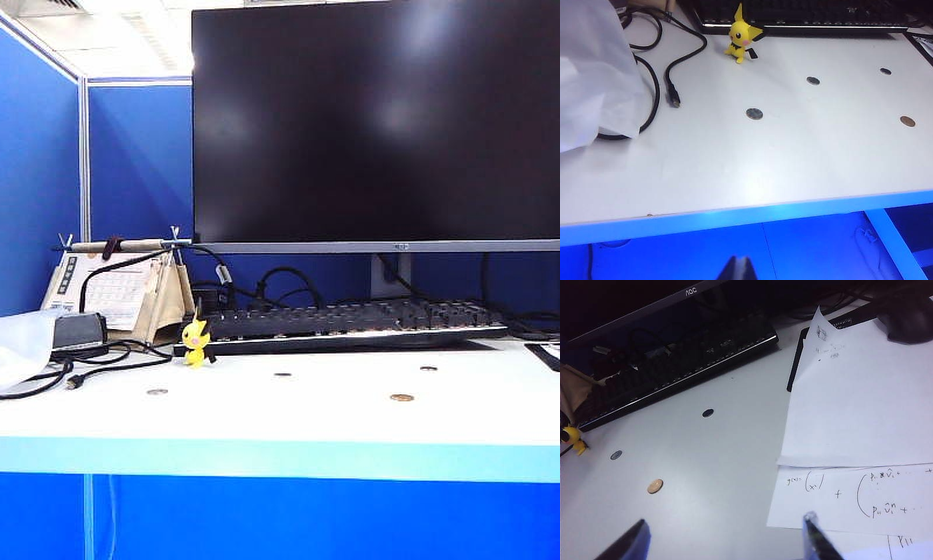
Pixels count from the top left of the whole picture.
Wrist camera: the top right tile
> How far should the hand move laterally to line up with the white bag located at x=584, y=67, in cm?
Roughly 16.2 cm to the left for the white bag located at x=584, y=67.
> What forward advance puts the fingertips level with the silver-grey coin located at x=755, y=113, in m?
Roughly 0.242 m.
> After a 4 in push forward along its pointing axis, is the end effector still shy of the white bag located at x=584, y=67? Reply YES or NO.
YES
